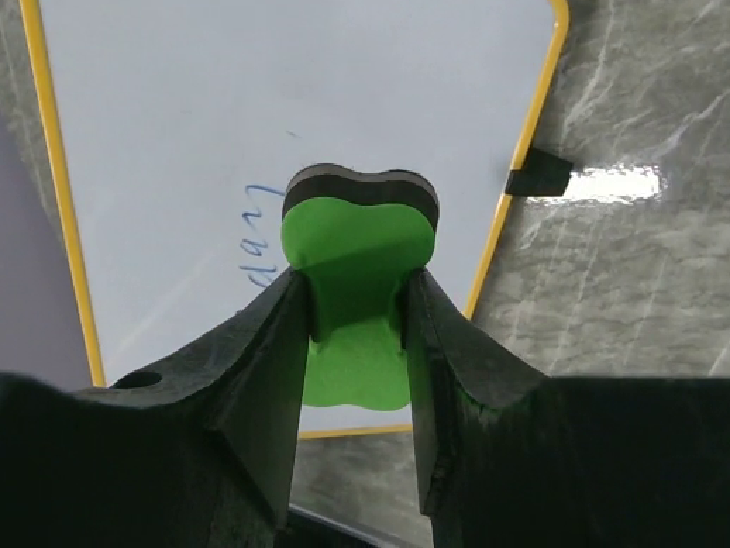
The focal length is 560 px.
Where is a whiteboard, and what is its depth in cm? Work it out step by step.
Location: (207, 65)
Endpoints: (51, 156), (556, 60)
Size in pixels = sqrt((556 - 51)^2 + (156 - 60)^2) = 514 px
True size ≈ 21.9 cm
Depth = focal length * true size / size in pixels = 560 * 21.9 / 514 = 23.9 cm
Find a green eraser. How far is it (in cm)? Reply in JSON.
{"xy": [358, 231], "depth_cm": 12.9}
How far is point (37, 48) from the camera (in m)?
0.203
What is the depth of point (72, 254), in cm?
25.4
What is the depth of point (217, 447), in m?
0.063
